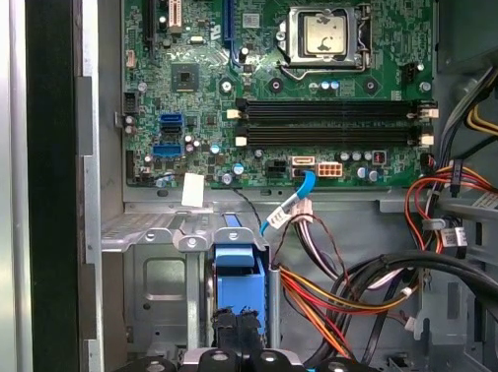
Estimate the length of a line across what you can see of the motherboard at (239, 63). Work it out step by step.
Real span ≈ 24.4 cm
Edges: (123, 63), (431, 63)
Apparent span = 431 − 123 = 308 px
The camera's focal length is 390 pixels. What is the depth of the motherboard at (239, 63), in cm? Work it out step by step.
Distance = focal length × real span / apparent span = 390 × 24.4 / 308 = 30.9 cm
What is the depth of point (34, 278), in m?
0.15
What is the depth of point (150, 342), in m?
0.33
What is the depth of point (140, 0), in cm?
30.4
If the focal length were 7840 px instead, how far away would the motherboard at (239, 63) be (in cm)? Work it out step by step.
Distance = focal length × real span / apparent span = 7840 × 24.4 / 308 = 621.1 cm
